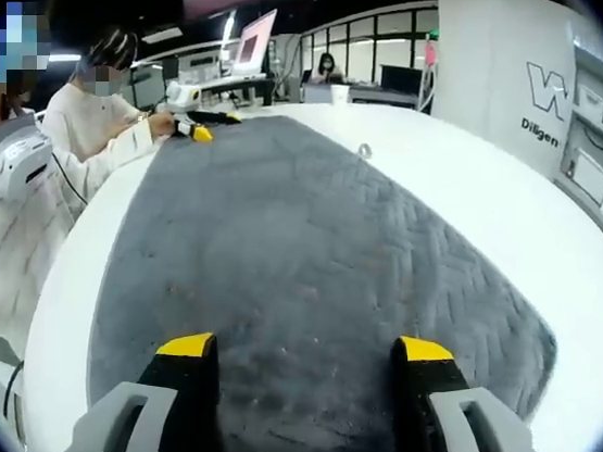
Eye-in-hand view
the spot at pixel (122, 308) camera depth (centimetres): 12.5
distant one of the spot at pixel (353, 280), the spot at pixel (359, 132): spot at pixel (359, 132)
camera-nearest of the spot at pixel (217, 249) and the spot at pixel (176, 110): spot at pixel (217, 249)
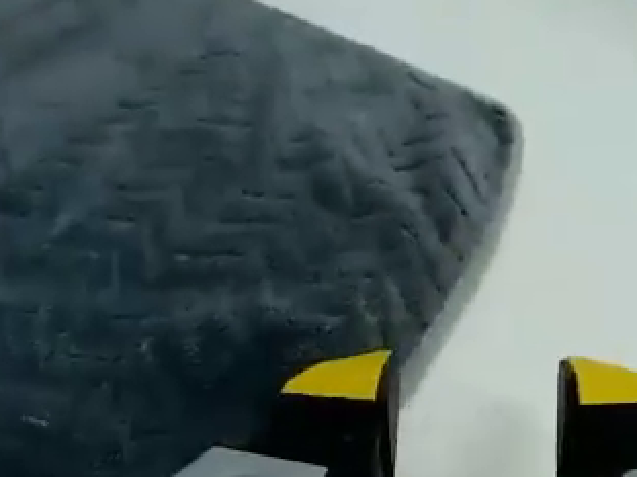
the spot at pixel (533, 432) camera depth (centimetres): 12.1
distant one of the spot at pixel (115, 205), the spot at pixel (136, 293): spot at pixel (115, 205)
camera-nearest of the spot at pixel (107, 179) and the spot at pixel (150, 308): spot at pixel (150, 308)
